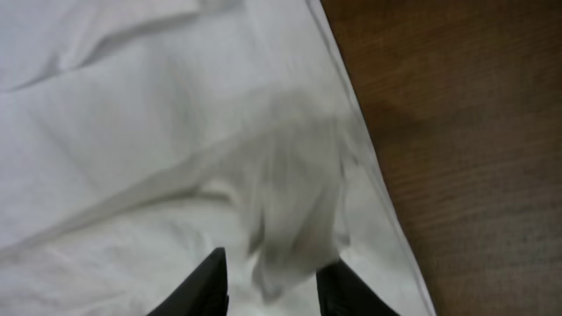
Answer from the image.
Along the approach vector, what's the offset from the TCP to the white fabric at (124, 126)? A rough figure will do. -> 7 cm
Figure out if the end effector must move up or down in its own image frame to point at the white fabric at (124, 126). -> up
Left or right: which way must the jaws travel to line up with the white fabric at (124, 126)? -> left
